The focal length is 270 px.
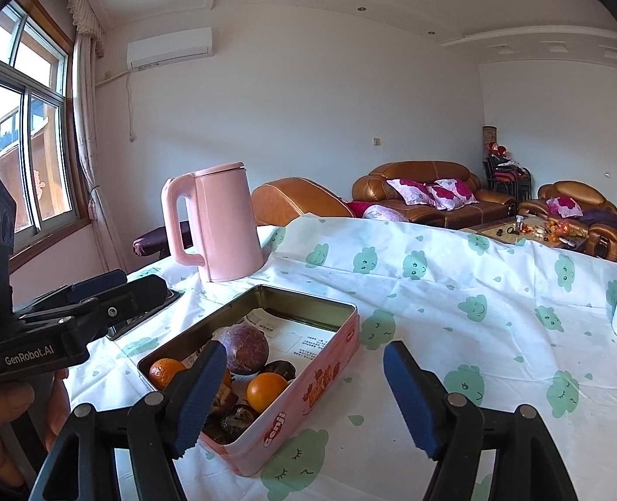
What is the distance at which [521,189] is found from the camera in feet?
9.714

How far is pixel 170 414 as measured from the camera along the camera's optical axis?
6.1 centimetres

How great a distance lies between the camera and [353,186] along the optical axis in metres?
2.847

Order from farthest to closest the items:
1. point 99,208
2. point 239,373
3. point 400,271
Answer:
point 99,208
point 400,271
point 239,373

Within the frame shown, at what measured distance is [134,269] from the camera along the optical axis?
183.7 centimetres

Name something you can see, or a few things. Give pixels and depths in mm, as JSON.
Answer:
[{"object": "pink kettle", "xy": [215, 222], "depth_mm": 466}, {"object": "pink tin box", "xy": [322, 379], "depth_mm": 213}, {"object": "round purple fruit", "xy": [245, 349], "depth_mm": 224}]

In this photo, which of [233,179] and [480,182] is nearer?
[233,179]

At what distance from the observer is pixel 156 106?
187.5 cm

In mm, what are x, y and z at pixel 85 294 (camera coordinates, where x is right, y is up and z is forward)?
(-177, -31, 156)

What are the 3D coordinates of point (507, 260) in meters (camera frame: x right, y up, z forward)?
(0.324, -0.009, 0.349)

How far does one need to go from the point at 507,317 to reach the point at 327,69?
9.727 feet

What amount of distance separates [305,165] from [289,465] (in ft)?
8.741

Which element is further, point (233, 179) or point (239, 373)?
point (233, 179)

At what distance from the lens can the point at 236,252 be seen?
0.493 metres

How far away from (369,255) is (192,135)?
2.242 metres

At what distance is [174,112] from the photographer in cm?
196.3

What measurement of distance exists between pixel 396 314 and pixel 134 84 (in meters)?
2.724

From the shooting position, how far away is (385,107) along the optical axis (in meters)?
2.793
